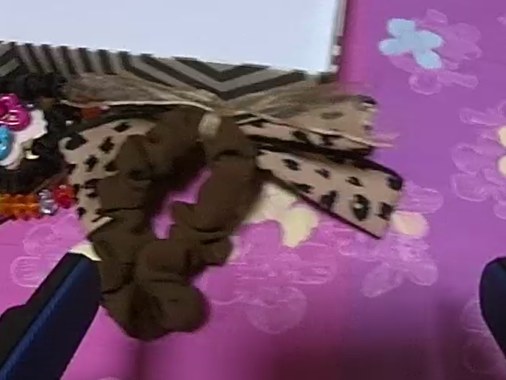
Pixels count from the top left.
Q1. Edge to edge, how wide is the ruffled brown scrunchie at (147,275)?
[A] 114 millimetres [B] 53 millimetres
A1. B

Q2. From where this photo was taken, how far away is the ruffled brown scrunchie at (147,275)?
[A] 77 millimetres [B] 263 millimetres [C] 42 millimetres [D] 142 millimetres
A2. D

